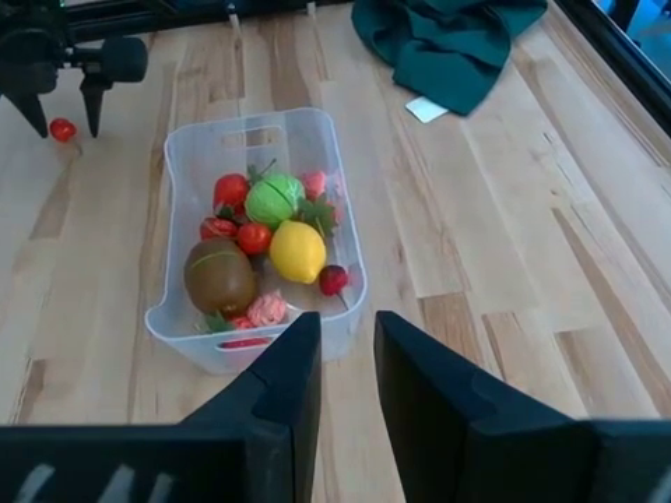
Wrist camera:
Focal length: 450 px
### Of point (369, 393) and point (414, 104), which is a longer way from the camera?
Point (414, 104).

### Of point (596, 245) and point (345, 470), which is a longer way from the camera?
Point (596, 245).

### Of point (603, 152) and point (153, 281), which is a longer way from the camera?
Point (603, 152).

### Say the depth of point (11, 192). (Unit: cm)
45.1 cm.

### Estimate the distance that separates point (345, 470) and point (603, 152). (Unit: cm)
38.3 cm.

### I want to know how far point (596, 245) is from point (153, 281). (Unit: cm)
37.9 cm.

